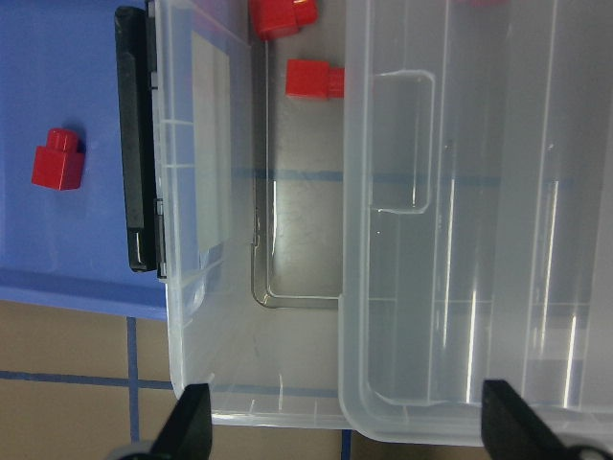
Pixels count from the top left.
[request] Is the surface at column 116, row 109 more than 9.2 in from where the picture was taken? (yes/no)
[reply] Yes
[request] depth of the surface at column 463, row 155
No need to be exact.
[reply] 43 cm
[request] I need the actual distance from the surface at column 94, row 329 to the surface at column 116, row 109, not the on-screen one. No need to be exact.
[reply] 24 cm
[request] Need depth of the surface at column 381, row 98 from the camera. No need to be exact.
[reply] 43 cm
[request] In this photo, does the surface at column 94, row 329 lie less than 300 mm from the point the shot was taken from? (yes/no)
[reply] No
